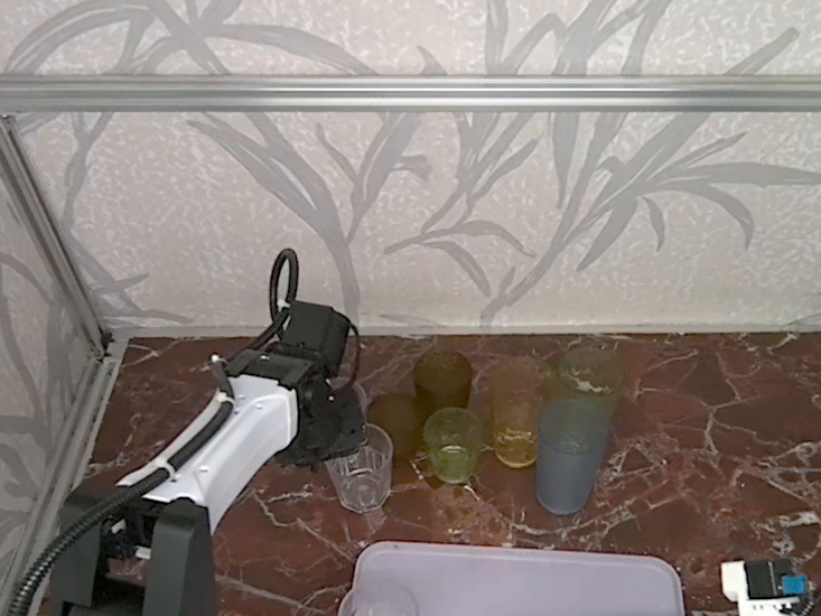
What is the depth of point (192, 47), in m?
0.942
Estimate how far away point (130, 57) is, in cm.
95.1
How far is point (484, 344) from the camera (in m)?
1.230
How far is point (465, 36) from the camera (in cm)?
94.2
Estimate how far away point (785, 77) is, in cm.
98.2
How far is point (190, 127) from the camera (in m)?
1.018
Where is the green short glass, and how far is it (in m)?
(455, 435), 1.072 m
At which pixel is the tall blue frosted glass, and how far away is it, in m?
(575, 429), 1.035 m
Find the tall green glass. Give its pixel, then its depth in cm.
(590, 360), 127.0 cm
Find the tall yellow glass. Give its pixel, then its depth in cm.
(512, 388), 104.8 cm
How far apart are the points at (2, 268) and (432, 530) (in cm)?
64.0
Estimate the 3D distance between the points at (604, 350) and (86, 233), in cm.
75.2
